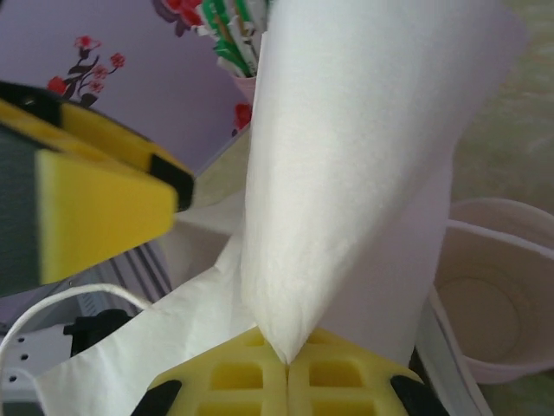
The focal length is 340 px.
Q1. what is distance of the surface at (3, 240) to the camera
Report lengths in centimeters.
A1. 8.2

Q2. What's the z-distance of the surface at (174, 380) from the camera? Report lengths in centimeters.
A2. 6.4

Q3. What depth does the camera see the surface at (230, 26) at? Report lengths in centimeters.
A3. 36.8

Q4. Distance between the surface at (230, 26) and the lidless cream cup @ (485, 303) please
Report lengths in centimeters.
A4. 36.1

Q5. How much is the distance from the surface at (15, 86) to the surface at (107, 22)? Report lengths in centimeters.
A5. 42.7

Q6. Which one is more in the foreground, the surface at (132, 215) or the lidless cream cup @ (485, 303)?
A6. surface at (132, 215)

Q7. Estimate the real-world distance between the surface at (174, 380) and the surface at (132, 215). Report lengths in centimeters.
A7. 5.1

